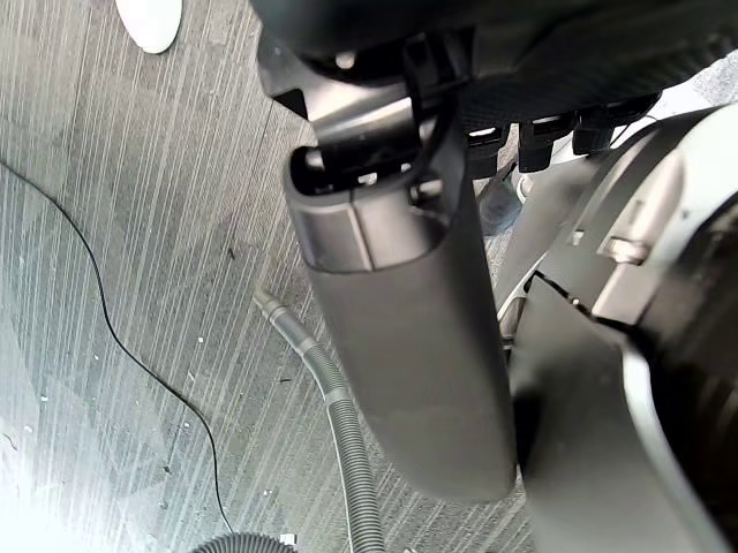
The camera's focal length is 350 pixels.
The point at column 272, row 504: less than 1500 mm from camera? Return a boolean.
True
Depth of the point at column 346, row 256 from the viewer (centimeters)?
4.8 cm.
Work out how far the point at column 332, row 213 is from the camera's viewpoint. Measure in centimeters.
I'd estimate 4.5 cm.
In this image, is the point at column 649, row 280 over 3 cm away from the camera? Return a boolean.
True
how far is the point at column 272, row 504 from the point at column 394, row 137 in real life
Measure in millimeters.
Just about 1002 mm.
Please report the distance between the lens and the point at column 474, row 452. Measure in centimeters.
Maybe 6.5 cm.
